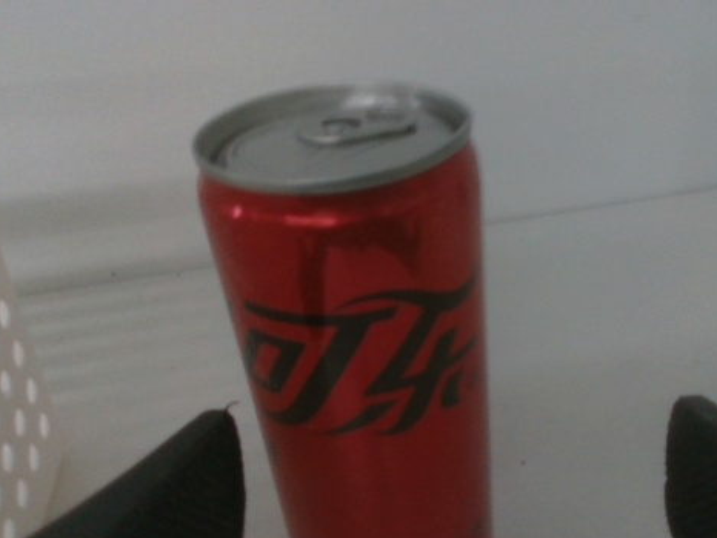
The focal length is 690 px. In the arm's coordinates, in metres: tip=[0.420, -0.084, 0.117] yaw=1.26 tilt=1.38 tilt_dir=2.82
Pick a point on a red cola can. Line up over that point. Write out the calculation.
Red cola can: at (345, 323)
Spot straight below the gripper: below the image
Offset right in the image ~ -0.021 m
Offset up in the image ~ 0.020 m
Image right, in the arm's axes = (cos(yaw), sin(yaw)) = (cos(1.26), sin(1.26)) = (0.306, 0.952)
Image up, in the arm's axes = (-sin(yaw), cos(yaw)) = (-0.952, 0.306)
Move = offset right * image right + offset up * image up = -0.021 * (0.306, 0.952) + 0.020 * (-0.952, 0.306) = (-0.025, -0.014) m
New position = tip + move = (0.420, -0.084) + (-0.025, -0.014) = (0.395, -0.098) m
Distance to move = sqrt((-0.025)**2 + (-0.014)**2) = 0.029 m
Lined up already (within 0.02 m)? 0.029 >= 0.02, so no
